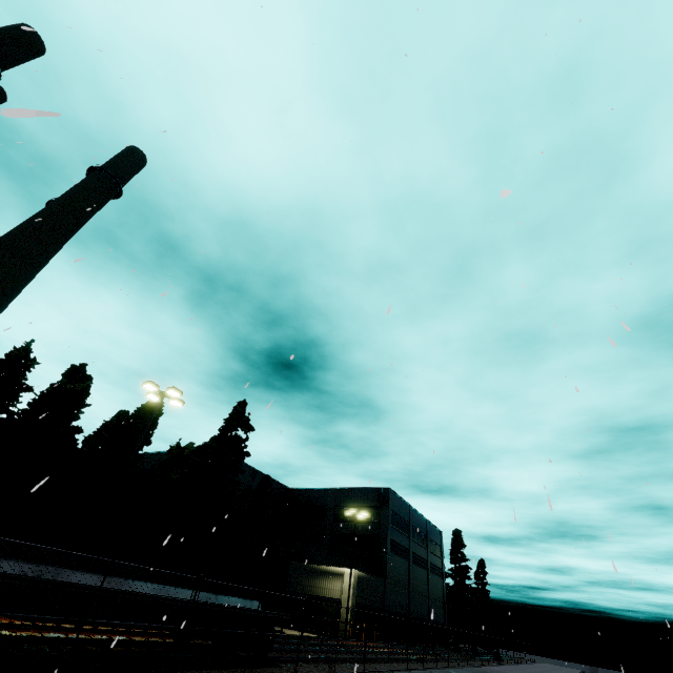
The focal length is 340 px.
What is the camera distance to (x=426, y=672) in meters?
17.7

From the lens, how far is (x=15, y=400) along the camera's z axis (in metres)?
32.8

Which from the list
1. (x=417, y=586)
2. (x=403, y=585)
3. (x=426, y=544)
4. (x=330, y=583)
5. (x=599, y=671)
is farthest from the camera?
(x=599, y=671)

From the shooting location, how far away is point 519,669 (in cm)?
3148

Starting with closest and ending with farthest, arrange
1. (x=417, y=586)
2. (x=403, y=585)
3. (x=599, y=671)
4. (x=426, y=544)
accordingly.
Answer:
1. (x=403, y=585)
2. (x=417, y=586)
3. (x=426, y=544)
4. (x=599, y=671)

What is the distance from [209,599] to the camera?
10.4 metres

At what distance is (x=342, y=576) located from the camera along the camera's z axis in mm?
32812

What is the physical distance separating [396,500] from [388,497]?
135 inches

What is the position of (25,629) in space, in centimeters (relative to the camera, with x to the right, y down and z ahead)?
(-933, 879, 1010)

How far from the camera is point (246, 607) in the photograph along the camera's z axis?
1143cm

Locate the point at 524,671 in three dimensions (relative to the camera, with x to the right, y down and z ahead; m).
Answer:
(16.67, 29.75, 29.89)

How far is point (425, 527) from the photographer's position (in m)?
53.2

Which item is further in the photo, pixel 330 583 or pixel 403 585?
pixel 403 585

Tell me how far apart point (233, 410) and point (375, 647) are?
69.2 feet

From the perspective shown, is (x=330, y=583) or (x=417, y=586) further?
(x=417, y=586)

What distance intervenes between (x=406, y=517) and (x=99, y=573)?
4639cm

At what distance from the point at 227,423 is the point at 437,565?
48.0 meters

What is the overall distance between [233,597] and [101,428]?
37767 mm

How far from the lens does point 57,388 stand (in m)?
30.6

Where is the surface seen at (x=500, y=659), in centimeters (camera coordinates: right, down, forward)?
(1848, 3655, 3803)

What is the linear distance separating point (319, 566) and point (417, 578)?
20.1m

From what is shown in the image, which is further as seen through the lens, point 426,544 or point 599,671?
point 599,671

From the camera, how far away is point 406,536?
151 feet
